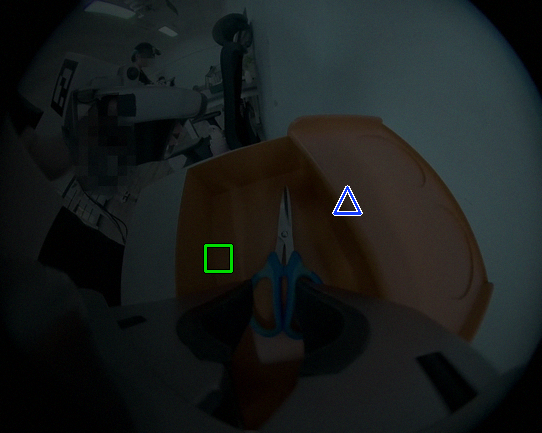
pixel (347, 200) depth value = 0.097 m
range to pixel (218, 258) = 0.149 m
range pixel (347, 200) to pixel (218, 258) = 0.155 m
